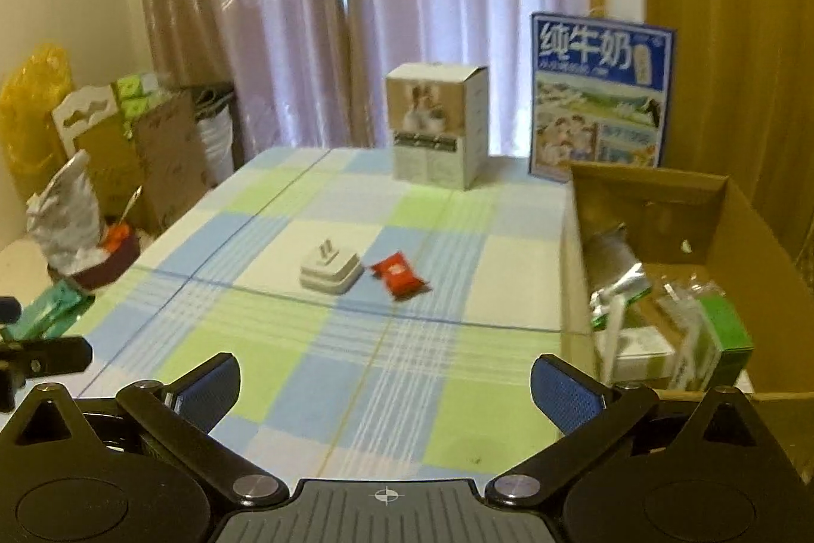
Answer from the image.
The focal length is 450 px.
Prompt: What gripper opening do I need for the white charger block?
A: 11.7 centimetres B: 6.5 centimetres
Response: B

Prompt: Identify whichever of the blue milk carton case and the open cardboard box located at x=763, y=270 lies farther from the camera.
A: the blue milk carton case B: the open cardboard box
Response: A

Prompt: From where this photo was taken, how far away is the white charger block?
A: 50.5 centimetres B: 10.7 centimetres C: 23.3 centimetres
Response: A

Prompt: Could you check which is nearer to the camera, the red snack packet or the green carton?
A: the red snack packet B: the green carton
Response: B

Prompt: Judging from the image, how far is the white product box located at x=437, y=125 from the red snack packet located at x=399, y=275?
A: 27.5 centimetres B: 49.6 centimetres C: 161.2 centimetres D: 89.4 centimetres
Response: A

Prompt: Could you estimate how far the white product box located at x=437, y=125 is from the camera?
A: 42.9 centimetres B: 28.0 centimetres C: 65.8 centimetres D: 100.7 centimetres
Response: C

